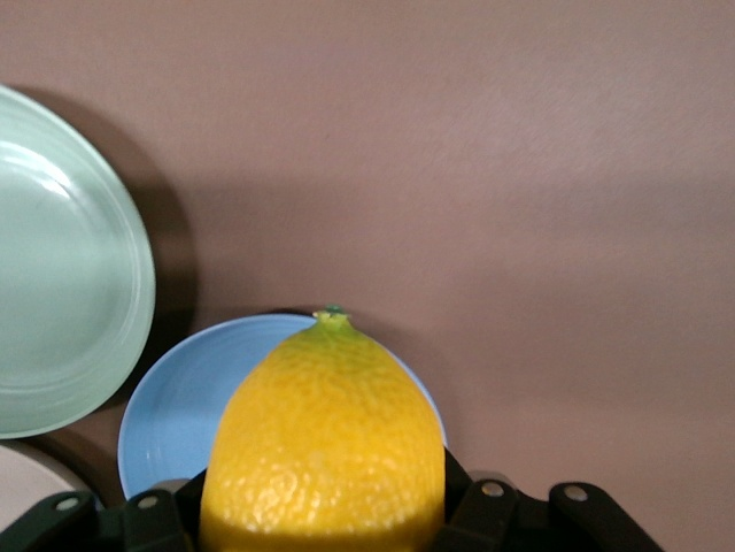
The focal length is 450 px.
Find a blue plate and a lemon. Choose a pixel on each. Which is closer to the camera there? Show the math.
Blue plate: at (179, 399), depth ≈ 26.8 cm
Lemon: at (327, 459), depth ≈ 9.0 cm
Compare the depths: 9.0 < 26.8
Closer to the camera: lemon
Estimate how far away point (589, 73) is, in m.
0.244
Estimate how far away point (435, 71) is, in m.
0.242
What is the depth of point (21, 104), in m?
0.221
